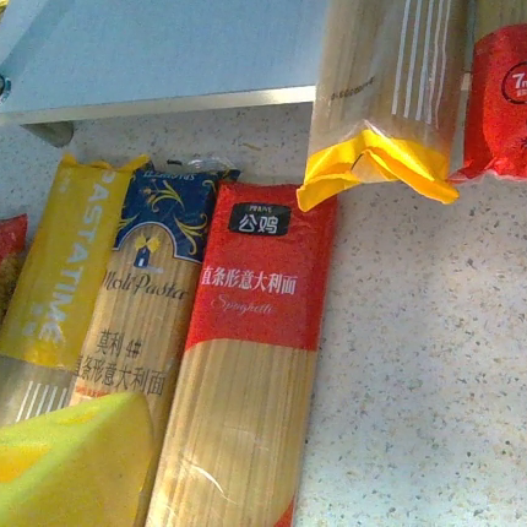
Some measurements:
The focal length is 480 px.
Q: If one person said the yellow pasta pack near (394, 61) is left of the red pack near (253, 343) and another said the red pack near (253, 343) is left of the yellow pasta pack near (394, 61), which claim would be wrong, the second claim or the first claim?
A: The first claim.
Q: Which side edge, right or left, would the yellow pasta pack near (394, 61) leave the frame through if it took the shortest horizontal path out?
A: Right.
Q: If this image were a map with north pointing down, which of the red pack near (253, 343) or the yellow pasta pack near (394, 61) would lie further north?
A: The red pack.
